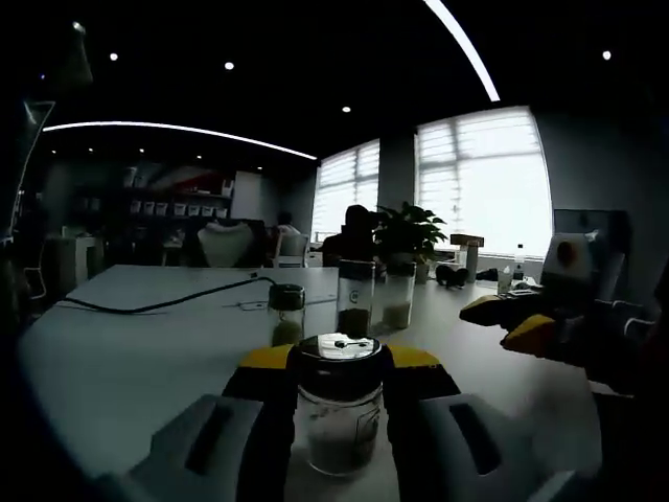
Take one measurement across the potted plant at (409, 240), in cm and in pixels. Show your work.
Actual span ≈ 29.4 cm
Edges: (379, 225), (434, 252)
Span in the image = √((434 - 379)² + (252 - 225)²) = 61 px
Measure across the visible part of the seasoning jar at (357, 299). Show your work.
Actual span ≈ 5.0 cm
Edges: (337, 298), (371, 300)
Span in the image = √((371 - 337)² + (300 - 298)²) = 34 px
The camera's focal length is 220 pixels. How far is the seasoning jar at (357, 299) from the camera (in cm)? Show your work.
Depth = focal length × actual span / span in the image = 220 × 5.0 / 34 = 32.4 cm
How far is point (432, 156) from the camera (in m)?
2.540
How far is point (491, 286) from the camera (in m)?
0.883
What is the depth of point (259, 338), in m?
0.291
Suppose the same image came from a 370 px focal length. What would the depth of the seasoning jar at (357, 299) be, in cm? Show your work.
Depth = focal length × actual span / span in the image = 370 × 5.0 / 34 = 54.4 cm
